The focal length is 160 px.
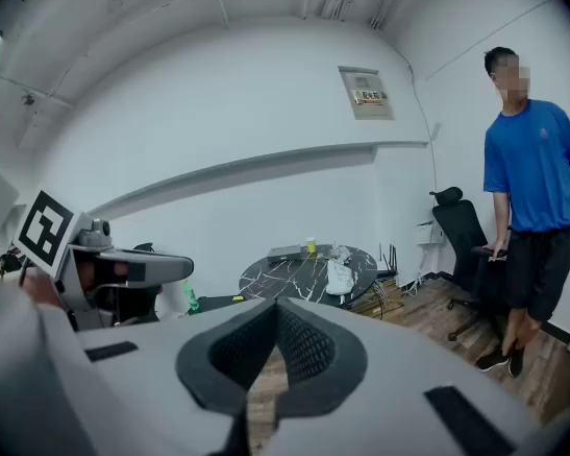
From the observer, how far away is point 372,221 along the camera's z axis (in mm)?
1358

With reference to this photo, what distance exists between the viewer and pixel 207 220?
1.219m

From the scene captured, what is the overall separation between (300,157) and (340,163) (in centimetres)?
34.8

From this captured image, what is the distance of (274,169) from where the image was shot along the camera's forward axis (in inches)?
47.67

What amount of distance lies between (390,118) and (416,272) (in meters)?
1.559

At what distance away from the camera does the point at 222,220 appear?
48.45 inches

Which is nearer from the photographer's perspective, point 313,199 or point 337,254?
point 337,254

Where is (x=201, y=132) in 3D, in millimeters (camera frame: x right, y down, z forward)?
(-616, -713, 968)

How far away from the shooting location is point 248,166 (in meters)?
1.187

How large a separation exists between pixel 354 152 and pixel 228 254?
1.409 m

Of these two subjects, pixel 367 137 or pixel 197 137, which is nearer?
pixel 197 137

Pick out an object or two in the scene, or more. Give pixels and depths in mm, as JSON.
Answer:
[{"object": "pouch", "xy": [340, 273], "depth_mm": 642}]

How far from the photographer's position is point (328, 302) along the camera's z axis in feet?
1.878

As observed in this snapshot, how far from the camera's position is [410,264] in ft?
4.508

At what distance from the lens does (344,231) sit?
1342mm

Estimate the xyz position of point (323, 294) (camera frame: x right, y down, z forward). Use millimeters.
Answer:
(162, 280, 624)

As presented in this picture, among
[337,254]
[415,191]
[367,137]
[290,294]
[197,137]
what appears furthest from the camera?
[415,191]

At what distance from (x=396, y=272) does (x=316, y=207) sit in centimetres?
87.5
